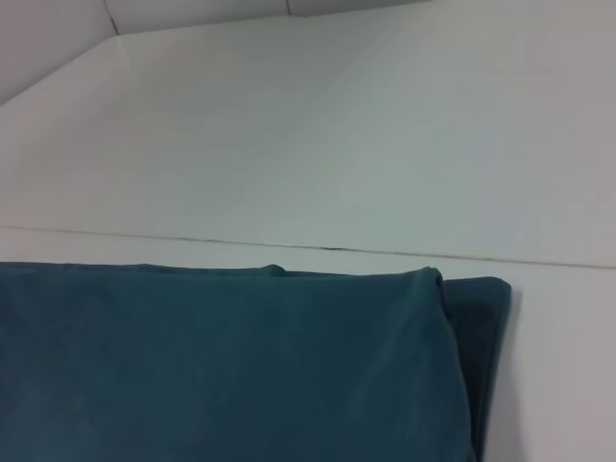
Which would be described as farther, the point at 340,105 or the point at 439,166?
the point at 340,105

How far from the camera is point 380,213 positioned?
0.47 m

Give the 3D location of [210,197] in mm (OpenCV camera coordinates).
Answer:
(-98, -34, 553)

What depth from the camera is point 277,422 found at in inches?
12.70

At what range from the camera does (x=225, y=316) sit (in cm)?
40.6

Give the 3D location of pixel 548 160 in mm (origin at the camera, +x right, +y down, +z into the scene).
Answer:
(188, -59, 472)

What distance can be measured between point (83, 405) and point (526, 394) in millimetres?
264

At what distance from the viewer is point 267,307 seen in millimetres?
403

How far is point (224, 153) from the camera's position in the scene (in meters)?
0.62

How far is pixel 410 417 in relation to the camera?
30.2 centimetres

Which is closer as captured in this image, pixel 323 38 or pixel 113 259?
pixel 113 259

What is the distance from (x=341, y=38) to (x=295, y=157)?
34.2 cm

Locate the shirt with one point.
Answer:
(220,366)

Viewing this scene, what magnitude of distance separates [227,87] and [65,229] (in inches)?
12.49

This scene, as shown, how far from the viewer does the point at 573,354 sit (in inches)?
12.48

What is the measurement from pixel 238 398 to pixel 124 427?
0.07 metres

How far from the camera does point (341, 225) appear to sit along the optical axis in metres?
0.47

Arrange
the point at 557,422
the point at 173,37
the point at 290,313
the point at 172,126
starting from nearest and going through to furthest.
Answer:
the point at 557,422, the point at 290,313, the point at 172,126, the point at 173,37
